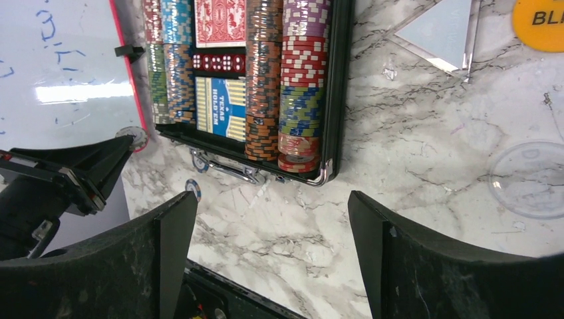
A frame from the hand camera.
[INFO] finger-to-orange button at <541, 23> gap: 7 inches
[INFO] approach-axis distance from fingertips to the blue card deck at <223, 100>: 7 inches
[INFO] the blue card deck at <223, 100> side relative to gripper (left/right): left
